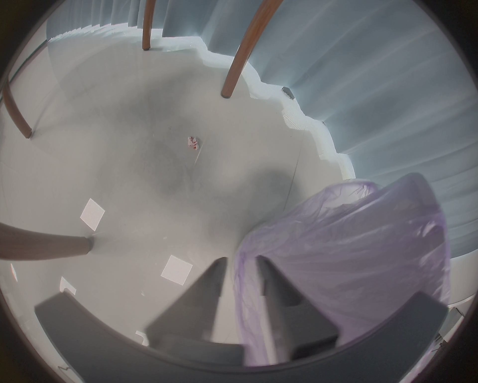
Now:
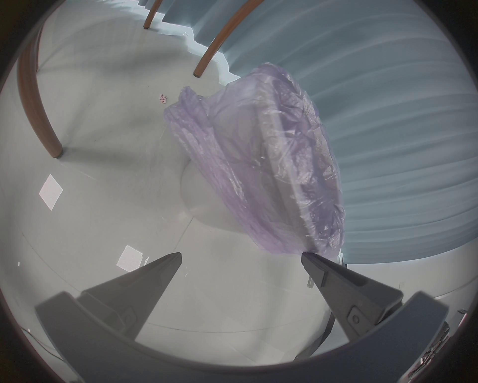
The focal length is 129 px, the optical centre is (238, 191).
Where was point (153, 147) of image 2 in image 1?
[199, 217]
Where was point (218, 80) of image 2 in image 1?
[249, 94]
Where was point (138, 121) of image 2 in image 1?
[170, 184]
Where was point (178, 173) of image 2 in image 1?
[235, 239]
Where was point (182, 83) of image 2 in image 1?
[210, 111]
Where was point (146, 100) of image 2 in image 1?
[173, 150]
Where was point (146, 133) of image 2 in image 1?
[185, 199]
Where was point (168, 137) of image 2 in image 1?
[214, 196]
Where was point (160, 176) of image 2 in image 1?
[215, 249]
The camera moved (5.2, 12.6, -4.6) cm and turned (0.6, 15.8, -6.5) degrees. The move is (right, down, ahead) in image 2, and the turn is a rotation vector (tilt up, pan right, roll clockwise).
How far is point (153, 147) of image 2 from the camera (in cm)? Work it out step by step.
Match in image 1: (199, 217)
Lens distortion: too large to triangulate
Estimated depth: about 23.2 cm
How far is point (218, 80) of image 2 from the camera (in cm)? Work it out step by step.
Match in image 1: (249, 94)
Lens distortion: too large to triangulate
Estimated depth: about 38.7 cm
